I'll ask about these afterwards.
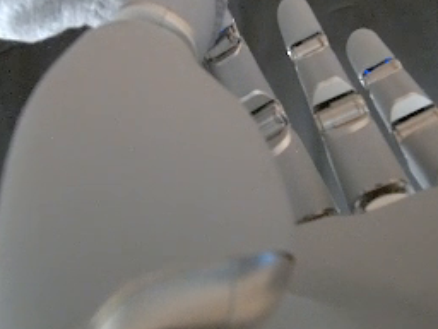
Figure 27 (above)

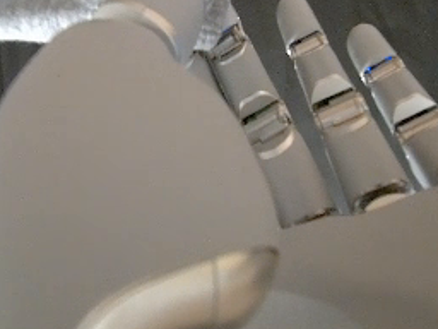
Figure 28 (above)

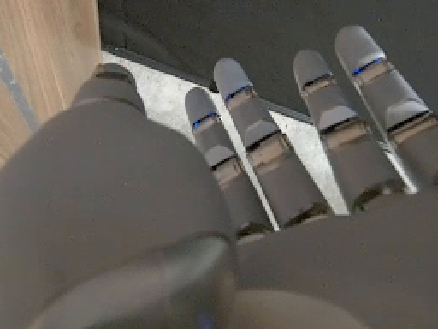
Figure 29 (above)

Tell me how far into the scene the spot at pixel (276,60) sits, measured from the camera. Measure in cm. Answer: Approximately 68 centimetres.
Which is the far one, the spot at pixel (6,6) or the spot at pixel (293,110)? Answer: The spot at pixel (293,110), by depth.
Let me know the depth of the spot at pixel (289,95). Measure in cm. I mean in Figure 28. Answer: Estimated at 55 centimetres.
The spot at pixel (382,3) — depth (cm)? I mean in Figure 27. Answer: It's roughly 57 centimetres from the lens.
